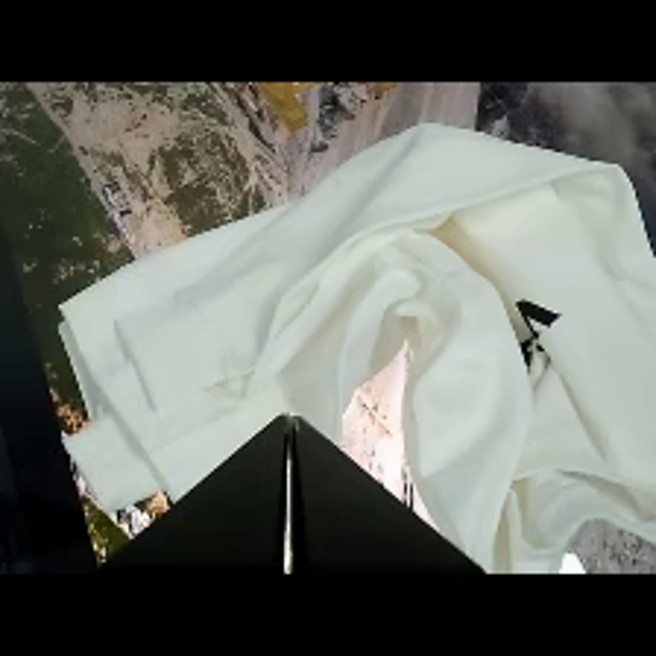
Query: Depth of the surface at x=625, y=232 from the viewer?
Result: 0.600 meters
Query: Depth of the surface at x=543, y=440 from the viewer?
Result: 0.514 meters
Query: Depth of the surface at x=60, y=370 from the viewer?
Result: 0.552 meters
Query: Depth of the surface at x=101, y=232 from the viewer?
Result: 0.613 meters
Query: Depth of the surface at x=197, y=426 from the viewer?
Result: 0.507 meters
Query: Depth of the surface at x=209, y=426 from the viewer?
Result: 0.507 meters
